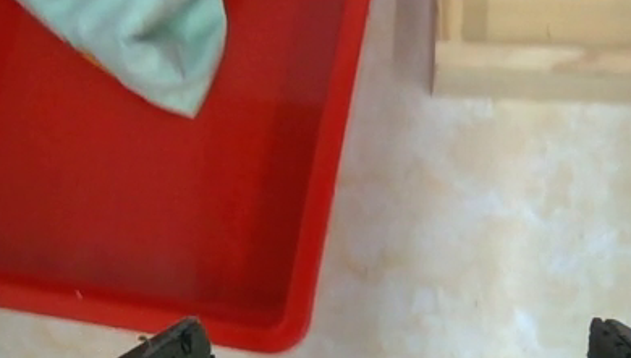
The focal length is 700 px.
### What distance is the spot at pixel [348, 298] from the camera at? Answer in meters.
0.431

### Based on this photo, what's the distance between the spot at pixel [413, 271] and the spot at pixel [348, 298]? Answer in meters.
0.044

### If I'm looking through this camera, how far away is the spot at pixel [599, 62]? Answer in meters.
0.392

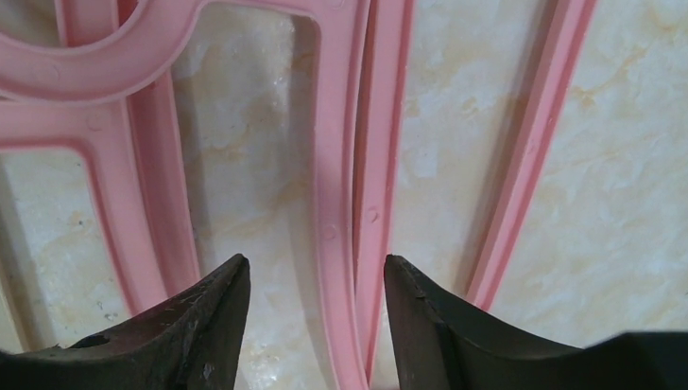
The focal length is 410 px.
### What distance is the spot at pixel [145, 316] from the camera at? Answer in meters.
0.087

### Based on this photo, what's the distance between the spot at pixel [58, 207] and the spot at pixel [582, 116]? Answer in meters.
0.232

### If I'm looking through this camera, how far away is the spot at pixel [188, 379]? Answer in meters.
0.077

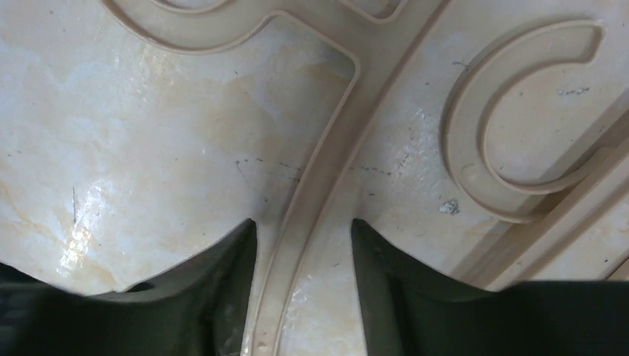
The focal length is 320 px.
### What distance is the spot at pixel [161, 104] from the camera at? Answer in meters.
0.134

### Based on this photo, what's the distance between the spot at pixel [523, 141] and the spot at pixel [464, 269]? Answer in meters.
0.066

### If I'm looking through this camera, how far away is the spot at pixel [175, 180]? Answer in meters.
0.147

